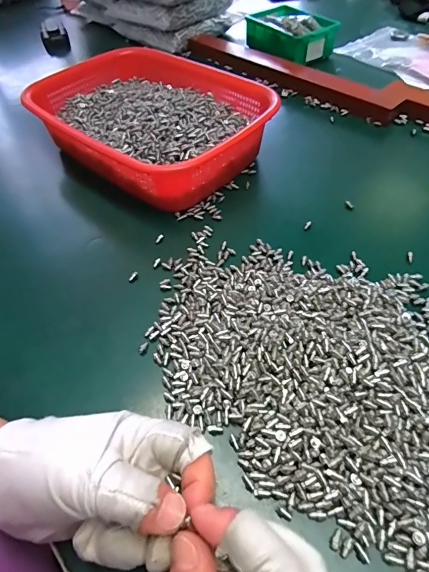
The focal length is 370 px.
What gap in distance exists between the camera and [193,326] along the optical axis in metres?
0.303

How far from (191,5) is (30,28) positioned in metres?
0.580

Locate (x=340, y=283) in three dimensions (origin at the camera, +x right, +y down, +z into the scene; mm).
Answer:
(107, -3, 320)

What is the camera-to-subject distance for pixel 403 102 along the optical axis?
1.574 feet

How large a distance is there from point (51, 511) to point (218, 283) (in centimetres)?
19.8

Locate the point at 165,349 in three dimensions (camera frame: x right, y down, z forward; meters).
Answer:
(-0.040, 0.049, 0.298)

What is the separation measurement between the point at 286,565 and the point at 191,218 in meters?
0.302

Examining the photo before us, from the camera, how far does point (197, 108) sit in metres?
0.442

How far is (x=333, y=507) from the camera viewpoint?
234 mm

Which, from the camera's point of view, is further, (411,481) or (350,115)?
(350,115)

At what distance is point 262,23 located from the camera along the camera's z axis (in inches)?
23.87

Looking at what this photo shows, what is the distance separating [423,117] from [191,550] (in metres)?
0.542

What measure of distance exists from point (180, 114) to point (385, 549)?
421 millimetres

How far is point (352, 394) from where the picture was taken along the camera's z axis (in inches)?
10.37

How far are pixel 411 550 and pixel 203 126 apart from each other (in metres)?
0.402

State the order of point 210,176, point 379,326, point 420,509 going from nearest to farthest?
point 420,509 < point 379,326 < point 210,176

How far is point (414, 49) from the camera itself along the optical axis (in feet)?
2.021

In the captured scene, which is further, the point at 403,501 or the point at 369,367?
the point at 369,367

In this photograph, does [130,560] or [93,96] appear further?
[93,96]

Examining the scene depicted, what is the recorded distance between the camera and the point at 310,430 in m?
0.251

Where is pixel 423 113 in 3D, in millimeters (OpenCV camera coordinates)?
(277, -231, 481)

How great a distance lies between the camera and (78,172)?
448mm

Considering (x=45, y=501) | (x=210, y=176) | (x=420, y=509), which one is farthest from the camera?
(x=210, y=176)
